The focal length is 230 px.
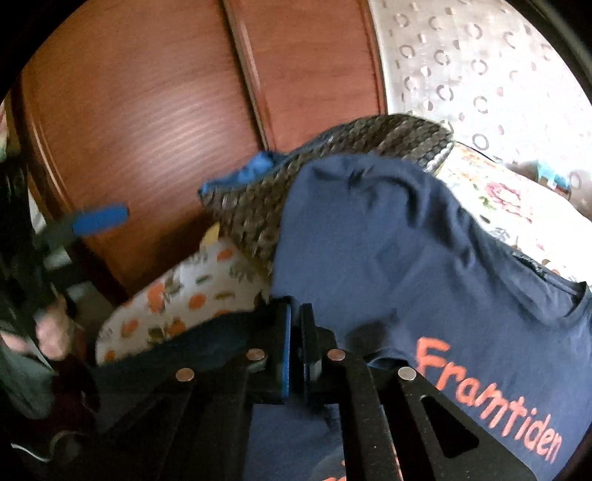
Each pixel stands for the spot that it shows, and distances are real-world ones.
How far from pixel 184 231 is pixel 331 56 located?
92.9 cm

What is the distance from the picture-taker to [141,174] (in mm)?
612

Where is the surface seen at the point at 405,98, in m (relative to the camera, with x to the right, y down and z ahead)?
(0.965, -1.373, 1.560)

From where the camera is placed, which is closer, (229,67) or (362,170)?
(362,170)

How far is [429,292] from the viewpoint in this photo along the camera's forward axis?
0.177 meters

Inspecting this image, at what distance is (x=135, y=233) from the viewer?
69.8cm

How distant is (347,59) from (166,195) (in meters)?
0.936

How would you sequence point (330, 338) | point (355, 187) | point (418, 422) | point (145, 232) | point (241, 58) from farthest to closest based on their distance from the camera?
point (145, 232)
point (241, 58)
point (355, 187)
point (330, 338)
point (418, 422)

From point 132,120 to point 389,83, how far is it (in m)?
2.062

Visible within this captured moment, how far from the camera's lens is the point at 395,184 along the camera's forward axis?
24.0 centimetres

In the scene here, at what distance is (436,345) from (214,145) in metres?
0.816

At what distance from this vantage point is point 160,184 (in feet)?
2.204

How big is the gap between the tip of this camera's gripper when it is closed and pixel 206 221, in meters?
0.813

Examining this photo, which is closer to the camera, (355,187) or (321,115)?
(355,187)

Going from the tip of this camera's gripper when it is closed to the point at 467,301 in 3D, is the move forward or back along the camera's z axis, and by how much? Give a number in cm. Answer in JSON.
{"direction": "forward", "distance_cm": 3.7}

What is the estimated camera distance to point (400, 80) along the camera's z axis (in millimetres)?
1469

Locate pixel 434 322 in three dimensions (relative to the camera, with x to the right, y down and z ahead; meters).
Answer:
(0.112, 0.055, 0.160)

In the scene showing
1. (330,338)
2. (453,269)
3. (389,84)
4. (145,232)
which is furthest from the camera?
(389,84)

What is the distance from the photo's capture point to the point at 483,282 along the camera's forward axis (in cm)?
17.4

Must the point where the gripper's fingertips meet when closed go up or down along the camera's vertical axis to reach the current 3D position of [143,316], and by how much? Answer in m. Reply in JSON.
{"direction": "down", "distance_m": 0.063}

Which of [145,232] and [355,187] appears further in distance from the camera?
[145,232]

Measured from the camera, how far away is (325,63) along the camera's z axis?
711mm

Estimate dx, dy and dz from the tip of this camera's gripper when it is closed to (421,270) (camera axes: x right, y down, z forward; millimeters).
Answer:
(113, -22, 62)

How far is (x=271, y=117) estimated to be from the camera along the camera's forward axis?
2.362 feet

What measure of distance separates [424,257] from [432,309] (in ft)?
0.173

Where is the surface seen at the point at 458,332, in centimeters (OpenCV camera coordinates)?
(13.3, 6.4, 15.1)

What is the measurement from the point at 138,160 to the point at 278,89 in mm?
528
